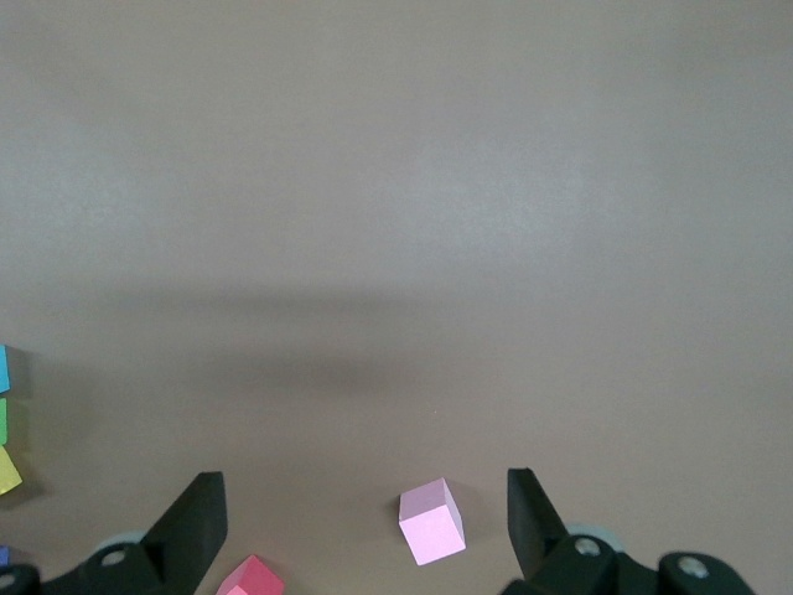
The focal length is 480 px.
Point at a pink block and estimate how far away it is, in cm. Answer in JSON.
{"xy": [430, 523], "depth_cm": 54.6}
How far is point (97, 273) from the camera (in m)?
0.589
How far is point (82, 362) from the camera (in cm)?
60.2
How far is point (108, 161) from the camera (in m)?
0.573
